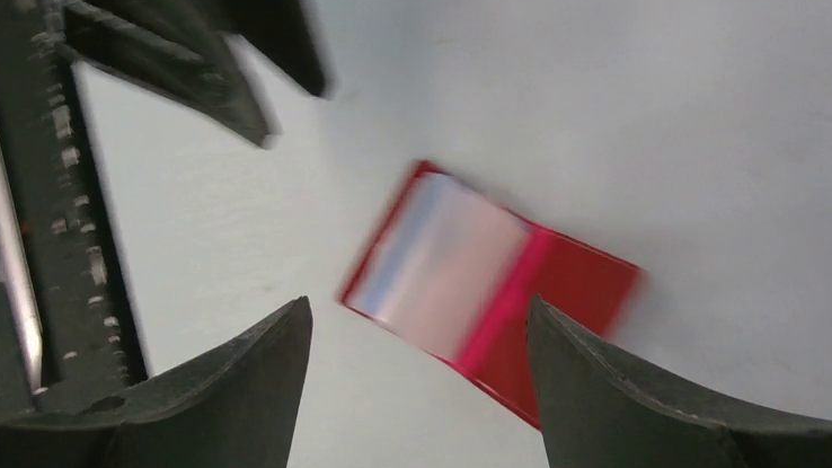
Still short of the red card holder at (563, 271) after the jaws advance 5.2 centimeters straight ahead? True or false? true
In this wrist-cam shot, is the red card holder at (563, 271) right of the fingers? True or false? true
